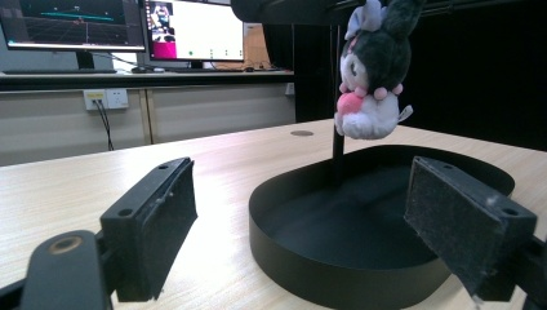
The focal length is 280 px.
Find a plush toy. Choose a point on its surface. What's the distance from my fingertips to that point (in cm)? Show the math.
Where the fingertips would meet: at (297, 173), depth ≈ 11.4 cm
Plush toy: at (374, 60), depth ≈ 21.8 cm
Forward = object depth - fingertip depth = 21.8 - 11.4 = 10.4 cm
Right of the fingertips ≈ 6.9 cm
Down from the fingertips ≈ -8.2 cm
Straight-line distance = sqrt(forward^2 + right^2 + down^2) = sqrt(10.4^2 + 6.9^2 + (-8.2)^2) = 14.9 cm
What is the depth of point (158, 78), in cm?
117.5
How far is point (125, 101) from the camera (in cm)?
123.4
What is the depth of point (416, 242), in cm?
22.1
